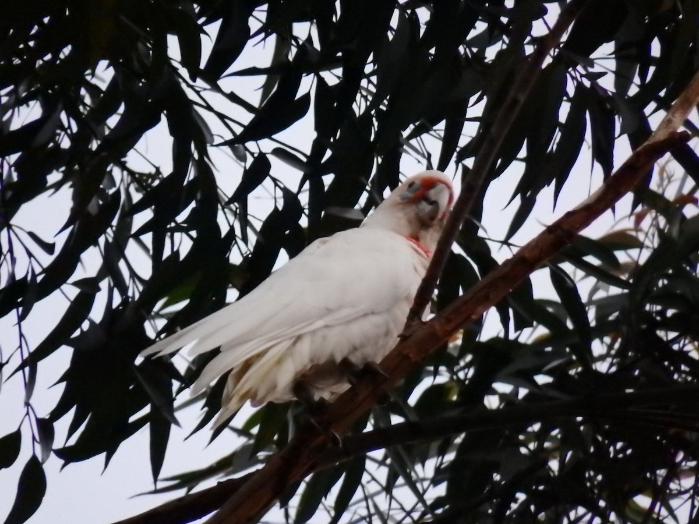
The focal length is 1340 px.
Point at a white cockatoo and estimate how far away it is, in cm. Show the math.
Position in the image: (324, 304)
Edges: (191, 392), (451, 199)
Size in the image = √((451 - 191)² + (392 - 199)²) = 324 px
Physical size ≈ 29.0 cm
Depth = focal length · physical size / size in the image = 1340 · 29.0 / 324 = 119.9 cm
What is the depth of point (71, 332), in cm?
128.1
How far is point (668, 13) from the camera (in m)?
1.241
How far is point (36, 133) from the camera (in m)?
1.241
